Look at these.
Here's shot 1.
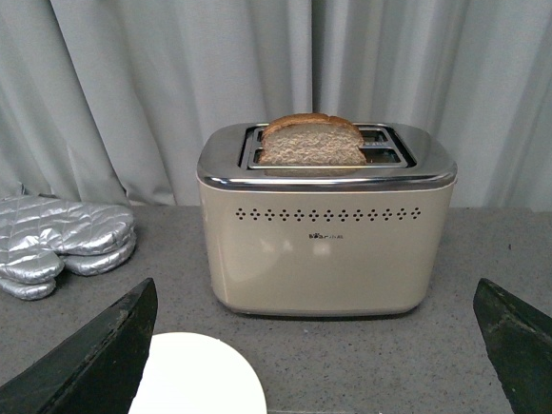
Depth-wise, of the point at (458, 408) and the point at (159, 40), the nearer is the point at (458, 408).
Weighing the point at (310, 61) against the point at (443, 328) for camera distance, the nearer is the point at (443, 328).
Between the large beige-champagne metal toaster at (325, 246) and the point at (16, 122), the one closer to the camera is the large beige-champagne metal toaster at (325, 246).
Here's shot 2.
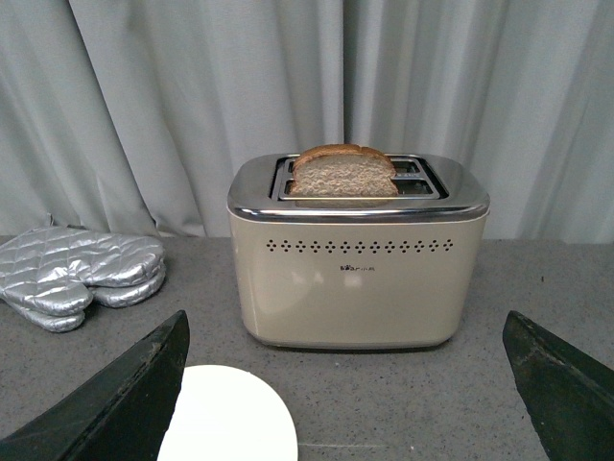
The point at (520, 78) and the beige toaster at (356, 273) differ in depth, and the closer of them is the beige toaster at (356, 273).
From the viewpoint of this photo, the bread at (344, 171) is 348 mm away.
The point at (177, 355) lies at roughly 91 mm from the camera.
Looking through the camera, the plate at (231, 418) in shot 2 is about 361 mm away.
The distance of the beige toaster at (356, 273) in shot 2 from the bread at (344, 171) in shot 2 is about 96 mm.
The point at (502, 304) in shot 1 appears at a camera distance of 88 mm.
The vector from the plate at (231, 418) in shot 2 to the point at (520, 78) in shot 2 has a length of 564 mm.
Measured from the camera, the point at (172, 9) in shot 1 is 493 mm away.
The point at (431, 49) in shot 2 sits 525 mm from the camera.
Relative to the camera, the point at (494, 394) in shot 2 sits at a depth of 382 mm.
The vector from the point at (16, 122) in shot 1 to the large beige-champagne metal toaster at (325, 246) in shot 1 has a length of 536 mm.
